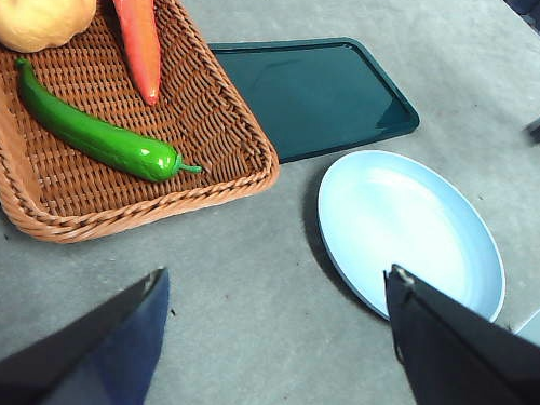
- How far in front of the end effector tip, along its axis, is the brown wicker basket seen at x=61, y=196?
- 21 cm.
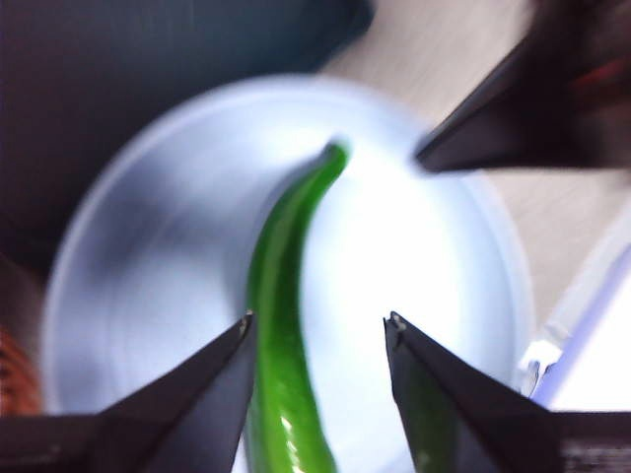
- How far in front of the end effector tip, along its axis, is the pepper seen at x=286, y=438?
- 4 cm.
